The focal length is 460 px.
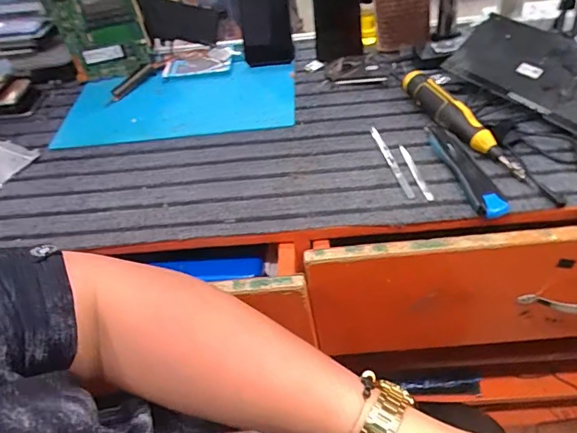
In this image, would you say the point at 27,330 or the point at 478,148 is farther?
the point at 478,148

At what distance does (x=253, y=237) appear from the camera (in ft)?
1.72

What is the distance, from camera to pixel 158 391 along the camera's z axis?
35.3 centimetres

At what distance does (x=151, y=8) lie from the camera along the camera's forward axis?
866 millimetres

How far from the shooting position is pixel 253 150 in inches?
24.61

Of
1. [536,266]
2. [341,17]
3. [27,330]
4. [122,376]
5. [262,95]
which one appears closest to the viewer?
[27,330]

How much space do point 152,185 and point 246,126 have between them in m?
0.16

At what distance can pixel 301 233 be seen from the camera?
1.691ft

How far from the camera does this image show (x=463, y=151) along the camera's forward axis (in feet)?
1.80

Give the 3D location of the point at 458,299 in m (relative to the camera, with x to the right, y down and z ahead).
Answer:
(0.194, 0.095, 0.515)

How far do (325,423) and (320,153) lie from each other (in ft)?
1.17

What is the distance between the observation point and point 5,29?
846 mm

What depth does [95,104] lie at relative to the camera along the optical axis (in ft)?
2.60

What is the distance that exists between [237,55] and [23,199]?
41.0 cm

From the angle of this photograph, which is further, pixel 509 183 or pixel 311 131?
pixel 311 131

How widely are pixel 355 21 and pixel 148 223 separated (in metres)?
0.50

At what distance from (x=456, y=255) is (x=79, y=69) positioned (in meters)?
0.71

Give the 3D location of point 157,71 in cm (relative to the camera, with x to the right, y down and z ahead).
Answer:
(-22.7, -25.3, 82.4)

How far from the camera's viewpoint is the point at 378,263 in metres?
0.48

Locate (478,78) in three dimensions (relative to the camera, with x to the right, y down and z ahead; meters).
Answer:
(0.270, -0.196, 0.639)

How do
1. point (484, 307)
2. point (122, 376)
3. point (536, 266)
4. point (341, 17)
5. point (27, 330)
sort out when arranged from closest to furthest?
point (27, 330) → point (122, 376) → point (536, 266) → point (484, 307) → point (341, 17)

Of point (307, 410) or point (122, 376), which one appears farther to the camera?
point (122, 376)

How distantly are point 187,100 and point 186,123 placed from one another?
66 mm
